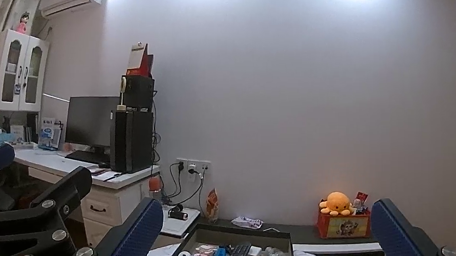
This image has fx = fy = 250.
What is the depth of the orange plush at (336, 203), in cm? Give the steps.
Actual span ≈ 18.7 cm
Opposite edges: (319, 205), (350, 203)
Span in the image = √((350 - 319)² + (205 - 203)²) = 31 px
Depth = focal length × actual span / span in the image = 250 × 18.7 / 31 = 150.8 cm
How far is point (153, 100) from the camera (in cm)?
152.0
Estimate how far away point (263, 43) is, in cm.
157.7
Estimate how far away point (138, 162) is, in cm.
136.2
